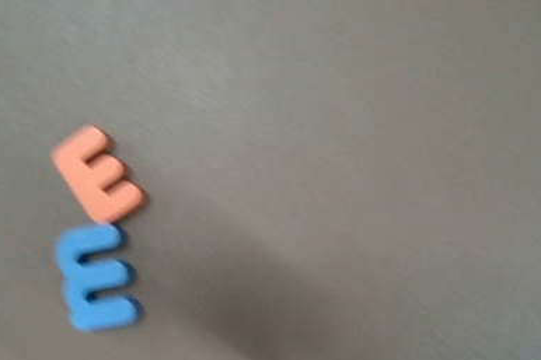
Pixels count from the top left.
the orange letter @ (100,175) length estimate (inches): 1.3
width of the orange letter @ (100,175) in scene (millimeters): 21
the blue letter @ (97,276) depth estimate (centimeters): 19.4
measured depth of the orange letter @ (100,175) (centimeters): 19.1
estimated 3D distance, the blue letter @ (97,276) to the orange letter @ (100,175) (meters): 0.036
